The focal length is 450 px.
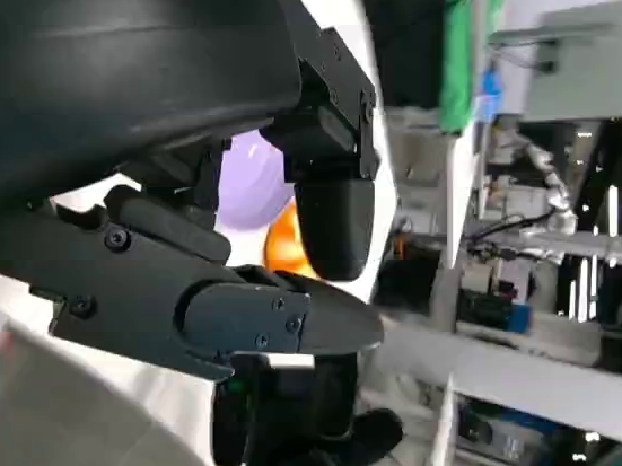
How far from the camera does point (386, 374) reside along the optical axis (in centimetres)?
322.1

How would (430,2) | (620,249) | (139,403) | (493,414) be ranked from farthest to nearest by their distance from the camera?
1. (493,414)
2. (620,249)
3. (430,2)
4. (139,403)

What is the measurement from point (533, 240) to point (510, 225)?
148 millimetres

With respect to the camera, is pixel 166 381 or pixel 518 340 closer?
pixel 166 381

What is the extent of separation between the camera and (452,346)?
3.09m

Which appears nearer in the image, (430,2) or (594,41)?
(430,2)

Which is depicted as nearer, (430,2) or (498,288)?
(430,2)

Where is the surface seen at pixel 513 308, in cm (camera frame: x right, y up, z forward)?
(198.6, -74.7, 438.2)

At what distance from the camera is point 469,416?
13.033ft

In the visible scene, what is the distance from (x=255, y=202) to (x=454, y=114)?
790 millimetres

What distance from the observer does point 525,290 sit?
436.1 cm

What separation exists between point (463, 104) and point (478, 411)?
11.941 feet

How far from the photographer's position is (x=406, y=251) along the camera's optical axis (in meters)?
3.04

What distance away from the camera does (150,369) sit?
12.59 inches

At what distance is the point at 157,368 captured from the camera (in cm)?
32.6

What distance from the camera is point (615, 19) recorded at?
1.41 m

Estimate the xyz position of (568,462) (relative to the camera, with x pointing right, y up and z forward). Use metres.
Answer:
(2.179, -1.949, 3.769)

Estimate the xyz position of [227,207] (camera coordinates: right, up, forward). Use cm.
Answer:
(-6.9, 2.2, 37.0)

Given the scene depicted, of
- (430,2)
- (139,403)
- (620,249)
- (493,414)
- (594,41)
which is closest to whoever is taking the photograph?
(139,403)

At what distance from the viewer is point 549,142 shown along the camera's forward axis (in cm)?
253.1

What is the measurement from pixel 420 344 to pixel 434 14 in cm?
266.7

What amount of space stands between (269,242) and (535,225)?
7.708ft

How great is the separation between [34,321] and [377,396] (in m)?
3.22
